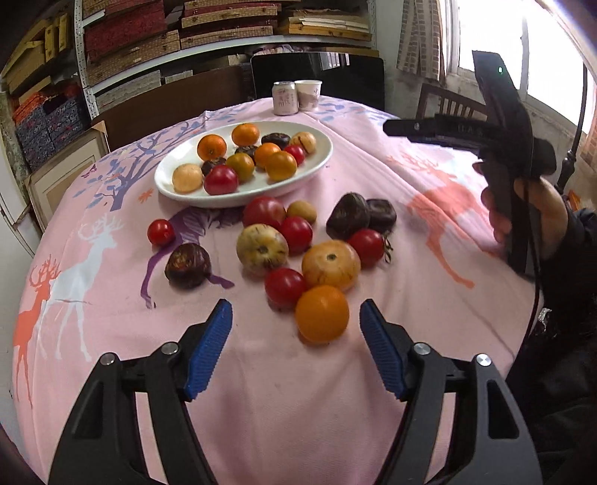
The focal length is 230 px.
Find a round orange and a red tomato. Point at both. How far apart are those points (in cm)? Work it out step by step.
Round orange: pixel (322, 313), depth ≈ 13.3 cm
Red tomato: pixel (284, 283), depth ≈ 15.4 cm
Offset in the image plane ≈ 2.8 cm
Depth offset = 15.4 − 13.3 = 2.1 cm
Straight-line distance = √(offset in the image plane² + depth offset²) = √(2.8² + 2.1²) = 3.5 cm
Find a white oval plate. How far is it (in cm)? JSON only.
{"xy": [183, 154], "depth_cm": 32.6}
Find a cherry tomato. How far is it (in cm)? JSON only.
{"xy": [160, 231], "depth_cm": 20.6}
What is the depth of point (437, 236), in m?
0.204
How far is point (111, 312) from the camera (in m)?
0.159
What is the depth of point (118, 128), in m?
0.830
